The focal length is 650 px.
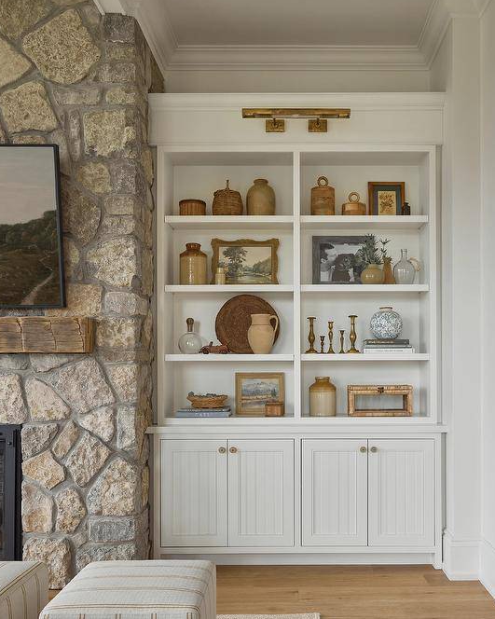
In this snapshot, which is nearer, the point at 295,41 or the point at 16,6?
the point at 16,6

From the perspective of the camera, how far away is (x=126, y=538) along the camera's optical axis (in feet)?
10.4

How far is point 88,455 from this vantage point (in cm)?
319

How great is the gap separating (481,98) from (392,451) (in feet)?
6.26

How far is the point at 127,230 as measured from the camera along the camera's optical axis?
3.24m

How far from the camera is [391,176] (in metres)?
3.91

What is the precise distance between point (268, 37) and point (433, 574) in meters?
3.13

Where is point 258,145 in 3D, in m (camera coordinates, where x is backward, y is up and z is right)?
(-3.60, 0.91, 0.06)

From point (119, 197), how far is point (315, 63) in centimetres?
157

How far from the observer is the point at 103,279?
10.6 ft

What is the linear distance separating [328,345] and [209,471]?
1039 mm

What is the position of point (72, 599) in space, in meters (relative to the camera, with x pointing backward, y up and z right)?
(-1.92, -0.86, -0.52)

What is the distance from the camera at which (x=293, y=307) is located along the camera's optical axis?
3889mm

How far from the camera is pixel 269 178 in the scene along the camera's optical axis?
3.94 m

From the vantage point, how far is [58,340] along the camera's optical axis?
3.13 metres

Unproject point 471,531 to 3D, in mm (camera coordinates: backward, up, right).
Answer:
(-3311, -1144, 1151)

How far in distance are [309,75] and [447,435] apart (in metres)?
2.27

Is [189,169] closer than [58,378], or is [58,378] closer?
[58,378]

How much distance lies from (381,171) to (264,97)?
86 centimetres

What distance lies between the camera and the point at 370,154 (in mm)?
3660
